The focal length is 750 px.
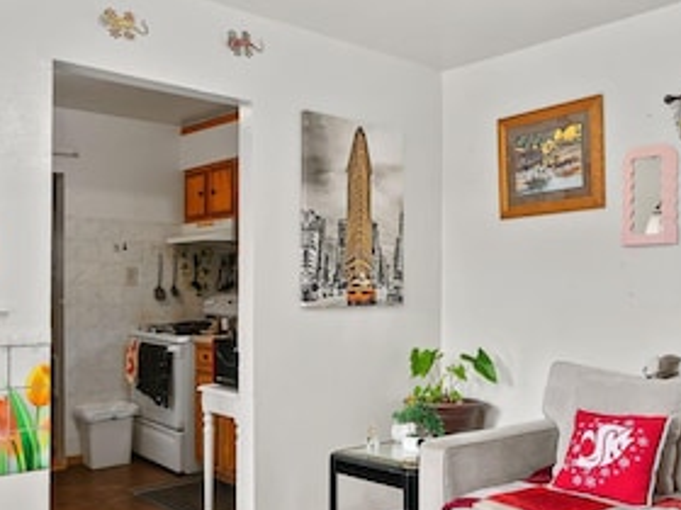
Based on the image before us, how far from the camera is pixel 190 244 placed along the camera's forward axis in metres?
5.80

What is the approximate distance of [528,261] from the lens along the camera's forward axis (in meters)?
3.67

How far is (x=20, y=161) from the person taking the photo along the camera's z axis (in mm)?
2865

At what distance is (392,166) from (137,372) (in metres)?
2.54

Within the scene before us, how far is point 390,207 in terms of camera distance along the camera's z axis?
3.91 m

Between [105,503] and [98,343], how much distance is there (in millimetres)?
1441

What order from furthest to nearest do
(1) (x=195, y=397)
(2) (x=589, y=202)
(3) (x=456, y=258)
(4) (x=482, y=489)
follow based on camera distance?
(1) (x=195, y=397), (3) (x=456, y=258), (2) (x=589, y=202), (4) (x=482, y=489)

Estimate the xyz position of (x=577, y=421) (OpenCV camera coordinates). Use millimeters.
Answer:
(906, 635, 2731)

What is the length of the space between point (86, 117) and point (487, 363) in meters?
3.39

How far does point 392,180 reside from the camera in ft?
12.9

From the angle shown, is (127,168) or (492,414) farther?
(127,168)

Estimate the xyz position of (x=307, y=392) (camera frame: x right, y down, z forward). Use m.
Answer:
(-0.14, 0.66, 3.59)

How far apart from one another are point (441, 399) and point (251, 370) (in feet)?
3.17

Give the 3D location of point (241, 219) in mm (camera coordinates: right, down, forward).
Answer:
(-424, -151, 3507)

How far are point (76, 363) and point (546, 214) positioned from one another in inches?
136

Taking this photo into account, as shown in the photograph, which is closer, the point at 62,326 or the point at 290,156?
the point at 290,156

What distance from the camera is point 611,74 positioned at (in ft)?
10.9

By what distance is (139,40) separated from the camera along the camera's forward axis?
315 centimetres

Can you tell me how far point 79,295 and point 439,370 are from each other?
2720mm

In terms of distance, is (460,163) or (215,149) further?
(215,149)

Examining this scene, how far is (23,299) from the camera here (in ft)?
9.35

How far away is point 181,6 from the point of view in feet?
10.7

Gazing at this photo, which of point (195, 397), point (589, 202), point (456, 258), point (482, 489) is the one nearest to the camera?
point (482, 489)
